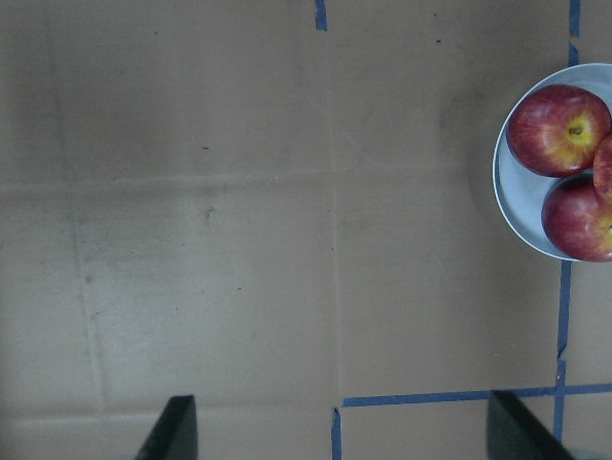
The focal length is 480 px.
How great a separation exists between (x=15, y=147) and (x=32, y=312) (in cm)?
16.3

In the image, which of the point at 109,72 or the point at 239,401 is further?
the point at 239,401

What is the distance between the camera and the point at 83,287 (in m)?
0.473

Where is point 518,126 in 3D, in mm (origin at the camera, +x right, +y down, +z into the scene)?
(182, -89, 410)

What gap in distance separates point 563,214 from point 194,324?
36.3 cm

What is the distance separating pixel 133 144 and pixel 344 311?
263mm

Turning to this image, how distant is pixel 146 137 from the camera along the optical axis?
0.452m

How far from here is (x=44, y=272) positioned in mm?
470

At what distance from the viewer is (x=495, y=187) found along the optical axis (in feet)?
1.468

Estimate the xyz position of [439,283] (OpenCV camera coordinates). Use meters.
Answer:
(0.135, 0.054, 0.483)

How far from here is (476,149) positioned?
46.2cm

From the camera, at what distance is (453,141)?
46.1 centimetres

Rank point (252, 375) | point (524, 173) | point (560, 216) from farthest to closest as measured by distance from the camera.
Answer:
point (252, 375) → point (524, 173) → point (560, 216)

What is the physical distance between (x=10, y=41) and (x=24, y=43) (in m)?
0.012

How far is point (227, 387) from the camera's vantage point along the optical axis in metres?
0.495

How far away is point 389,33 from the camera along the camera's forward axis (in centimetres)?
44.3

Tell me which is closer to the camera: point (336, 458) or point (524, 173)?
point (524, 173)

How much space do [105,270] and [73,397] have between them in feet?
0.467

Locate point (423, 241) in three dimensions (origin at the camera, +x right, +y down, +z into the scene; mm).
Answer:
(116, 11, 475)

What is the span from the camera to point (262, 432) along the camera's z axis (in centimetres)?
50.4

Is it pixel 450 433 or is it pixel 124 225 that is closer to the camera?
pixel 124 225

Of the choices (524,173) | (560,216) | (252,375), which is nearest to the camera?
(560,216)

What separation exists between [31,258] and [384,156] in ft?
1.179
